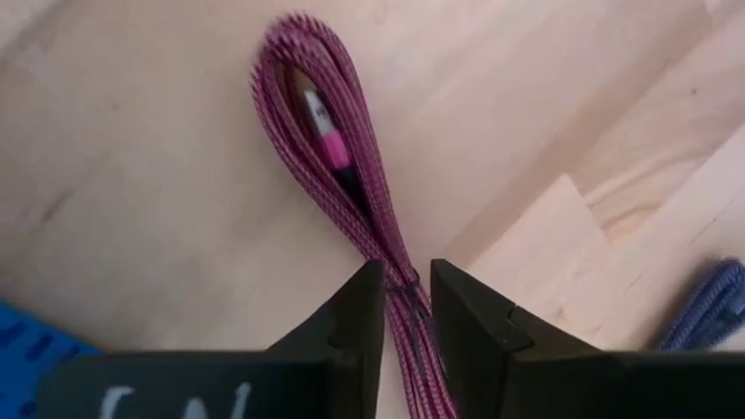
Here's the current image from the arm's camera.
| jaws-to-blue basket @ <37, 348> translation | left 9.8 cm, then down 1.1 cm, then back 1.8 cm |
